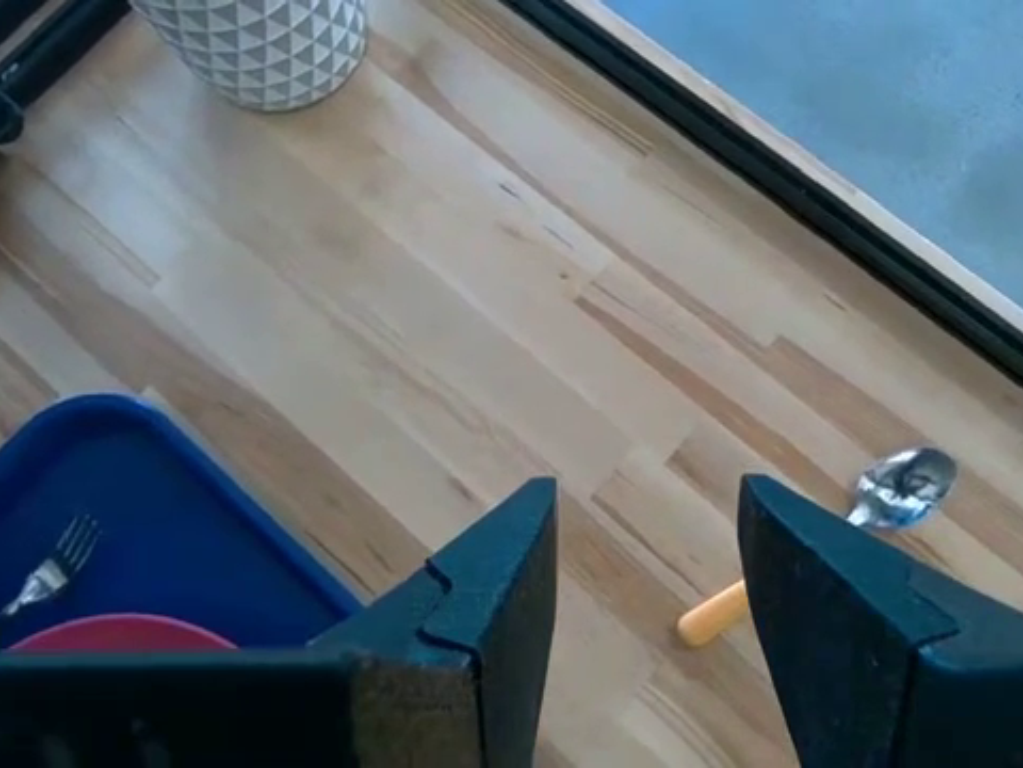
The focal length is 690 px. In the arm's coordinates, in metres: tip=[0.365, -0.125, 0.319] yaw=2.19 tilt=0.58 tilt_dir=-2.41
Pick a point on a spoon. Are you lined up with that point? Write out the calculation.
Spoon: pixel (906, 487)
Where the gripper would land: (644, 532)
Gap right in the image ≈ 0.158 m
Gap up in the image ≈ 0.026 m
Image right, in the arm's axes = (cos(yaw), sin(yaw)) = (cos(2.19), sin(2.19)) = (-0.580, 0.814)
Image up, in the arm's axes = (-sin(yaw), cos(yaw)) = (-0.814, -0.580)
Move = gap right × image right + gap up × image up = 0.158 × (-0.580, 0.814) + 0.026 × (-0.814, -0.580) = (-0.113, 0.114) m
Goal = tip + move = (0.365, -0.125) + (-0.113, 0.114) = (0.252, -0.011) m
Distance to move = √((-0.113)² + 0.114²) = 0.161 m
Lined up (within 0.02 m)? 0.161 ≥ 0.02, so no
